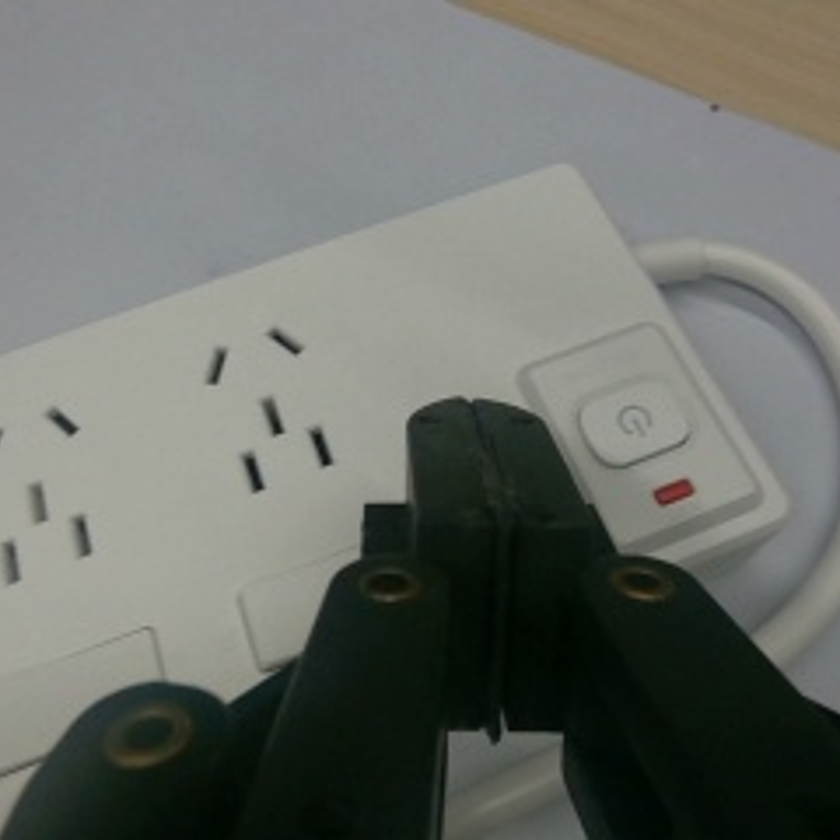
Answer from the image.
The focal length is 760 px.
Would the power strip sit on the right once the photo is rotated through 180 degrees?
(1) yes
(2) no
1
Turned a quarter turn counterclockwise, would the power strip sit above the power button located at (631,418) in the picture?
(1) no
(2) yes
1
